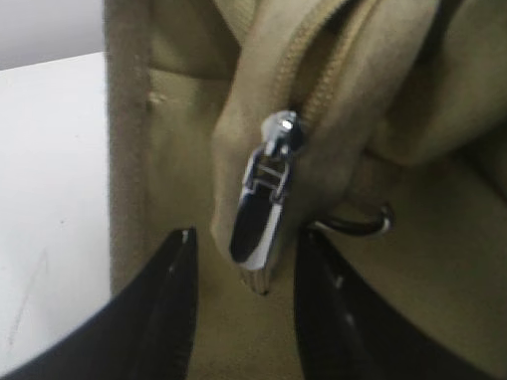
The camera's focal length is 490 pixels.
The zipper teeth at [315, 105] lies to the gripper's right.
The bag at [394, 31] lies to the gripper's right.
Seen from the hand camera, aiming at the bag at [394, 31] calls for a shift up.
Seen from the camera, the zipper teeth at [315, 105] lies at a depth of nine centimetres.
